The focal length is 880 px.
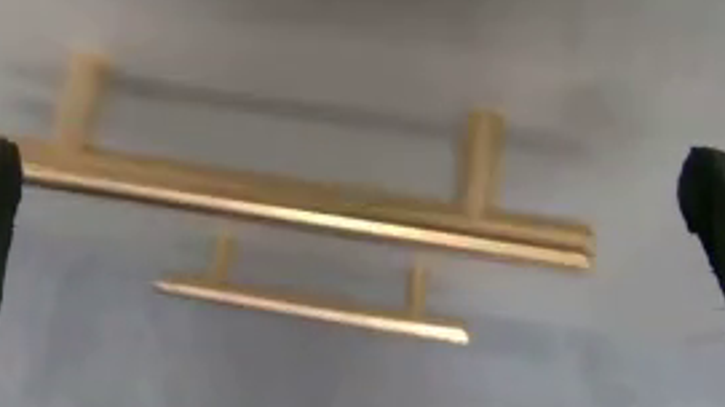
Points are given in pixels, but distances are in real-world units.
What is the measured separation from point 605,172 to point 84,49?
0.162m

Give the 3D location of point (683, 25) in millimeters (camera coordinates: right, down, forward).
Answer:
(66, -37, 187)

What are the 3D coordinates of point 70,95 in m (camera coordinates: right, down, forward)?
(-0.088, -0.033, 0.258)

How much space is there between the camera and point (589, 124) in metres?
0.246

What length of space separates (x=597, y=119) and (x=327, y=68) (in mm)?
74

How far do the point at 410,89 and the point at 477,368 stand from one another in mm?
438

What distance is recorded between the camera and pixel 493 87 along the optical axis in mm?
229

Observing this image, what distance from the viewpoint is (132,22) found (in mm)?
219

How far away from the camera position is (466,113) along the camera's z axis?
0.807 feet

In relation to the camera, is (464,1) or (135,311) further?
(135,311)

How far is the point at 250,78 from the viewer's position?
9.61 inches

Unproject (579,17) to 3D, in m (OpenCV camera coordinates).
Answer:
(0.045, -0.039, 0.189)

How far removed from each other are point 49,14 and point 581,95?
0.451 ft

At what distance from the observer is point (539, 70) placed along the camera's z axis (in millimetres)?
215

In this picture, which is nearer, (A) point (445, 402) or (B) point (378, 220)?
(B) point (378, 220)

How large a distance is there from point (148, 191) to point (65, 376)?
465 mm

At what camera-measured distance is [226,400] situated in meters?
0.644

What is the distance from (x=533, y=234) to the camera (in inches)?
8.79

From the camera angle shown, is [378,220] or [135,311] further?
[135,311]

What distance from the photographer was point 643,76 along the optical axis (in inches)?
8.33

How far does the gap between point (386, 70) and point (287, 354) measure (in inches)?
17.73
